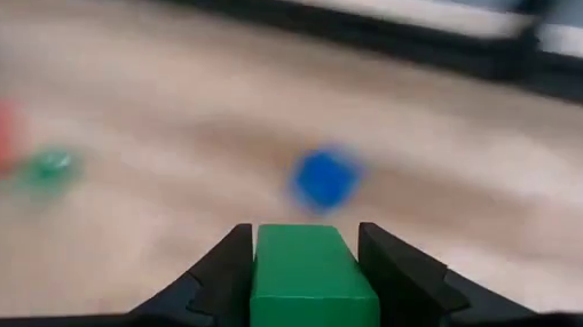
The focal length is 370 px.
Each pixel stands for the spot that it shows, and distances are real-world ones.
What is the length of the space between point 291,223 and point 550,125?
0.545 feet

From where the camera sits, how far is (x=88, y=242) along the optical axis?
0.28 metres

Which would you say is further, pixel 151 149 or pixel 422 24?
pixel 151 149

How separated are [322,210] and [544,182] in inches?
5.18

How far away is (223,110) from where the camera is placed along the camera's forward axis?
0.872ft

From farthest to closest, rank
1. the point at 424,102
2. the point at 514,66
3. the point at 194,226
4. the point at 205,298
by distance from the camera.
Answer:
the point at 194,226, the point at 424,102, the point at 514,66, the point at 205,298

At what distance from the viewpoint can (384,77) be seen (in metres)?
0.24

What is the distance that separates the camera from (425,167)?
0.24 meters

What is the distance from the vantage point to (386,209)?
239 millimetres

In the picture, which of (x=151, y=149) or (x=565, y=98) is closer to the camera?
(x=565, y=98)

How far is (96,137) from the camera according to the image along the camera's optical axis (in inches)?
11.28

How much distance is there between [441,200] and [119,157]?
0.23 meters

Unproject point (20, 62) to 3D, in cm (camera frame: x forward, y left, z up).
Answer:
(30.6, 23.1, 8.6)

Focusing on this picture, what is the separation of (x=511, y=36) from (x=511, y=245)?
0.12 meters

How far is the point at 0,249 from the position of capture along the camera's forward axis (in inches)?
11.82

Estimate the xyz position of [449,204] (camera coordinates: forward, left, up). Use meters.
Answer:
(0.232, -0.097, -0.025)

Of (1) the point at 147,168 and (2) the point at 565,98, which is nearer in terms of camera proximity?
(2) the point at 565,98

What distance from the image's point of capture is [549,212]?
0.724ft

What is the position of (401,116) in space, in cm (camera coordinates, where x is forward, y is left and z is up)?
(24.1, -7.0, 3.0)

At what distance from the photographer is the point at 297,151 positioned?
0.25m

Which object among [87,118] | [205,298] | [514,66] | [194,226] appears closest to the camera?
[205,298]

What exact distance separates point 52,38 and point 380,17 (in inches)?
10.32

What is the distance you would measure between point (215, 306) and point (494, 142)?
0.22m
